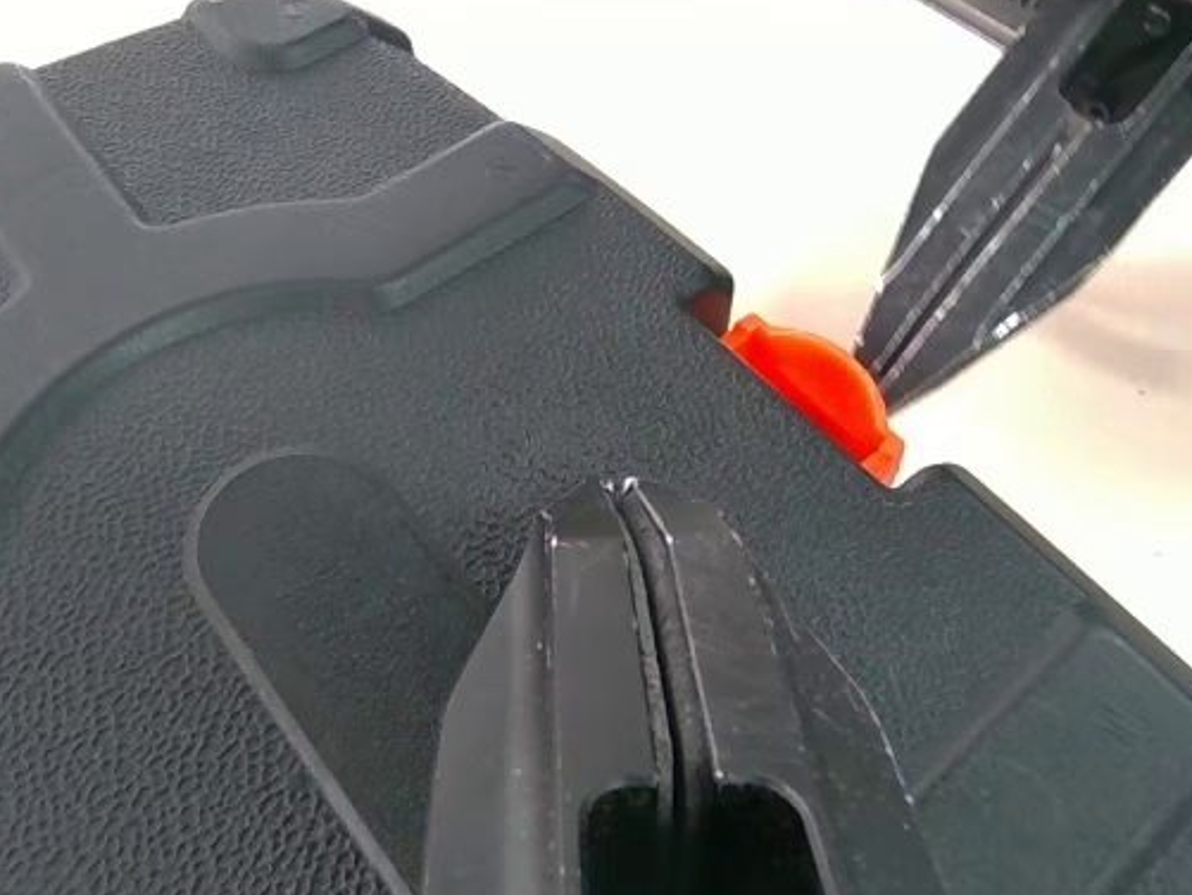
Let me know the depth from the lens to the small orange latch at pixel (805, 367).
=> Around 12.8 centimetres
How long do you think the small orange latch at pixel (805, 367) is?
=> Around 2.8 centimetres
